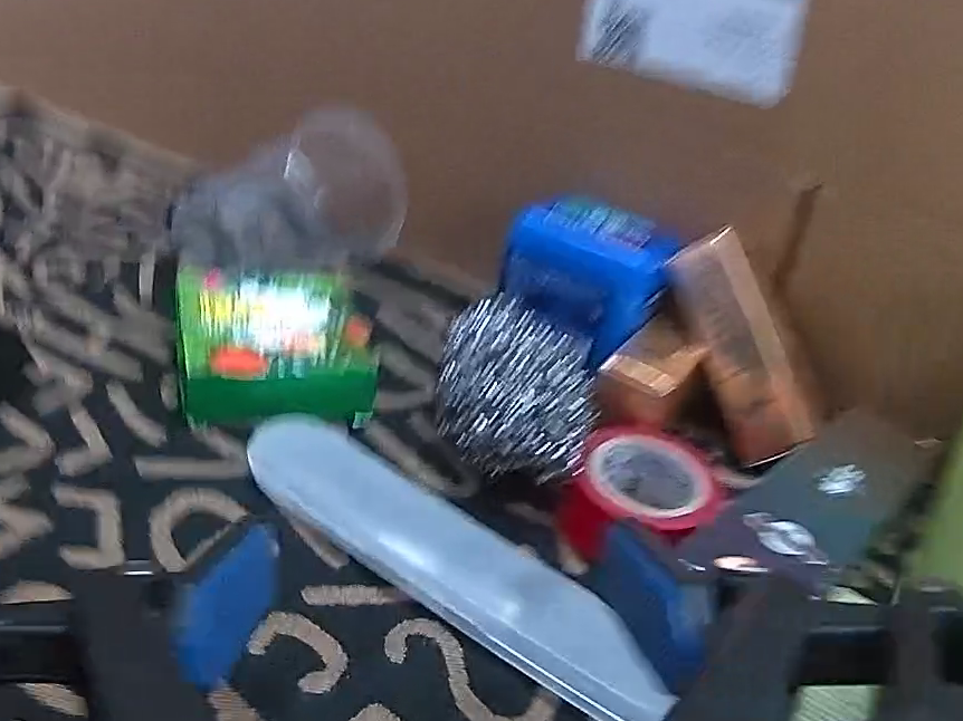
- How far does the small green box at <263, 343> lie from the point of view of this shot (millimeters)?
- 257 millimeters
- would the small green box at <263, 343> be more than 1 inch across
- yes
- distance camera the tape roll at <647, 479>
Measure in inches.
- 9.3 inches
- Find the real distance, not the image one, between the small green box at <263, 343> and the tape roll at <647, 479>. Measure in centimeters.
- 12.4 centimeters
